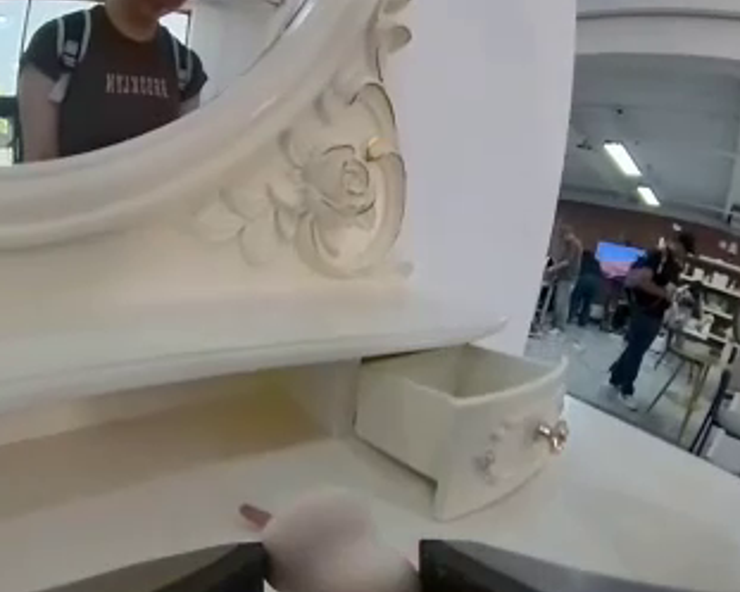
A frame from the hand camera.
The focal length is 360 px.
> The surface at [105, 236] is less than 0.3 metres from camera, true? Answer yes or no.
Yes.
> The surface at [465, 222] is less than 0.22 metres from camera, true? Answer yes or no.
No.
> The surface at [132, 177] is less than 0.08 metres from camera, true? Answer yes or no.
No.
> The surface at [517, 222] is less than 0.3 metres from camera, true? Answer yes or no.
No.
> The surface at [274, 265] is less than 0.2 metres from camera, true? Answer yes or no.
No.
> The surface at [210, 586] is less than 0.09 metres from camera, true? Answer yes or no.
Yes.
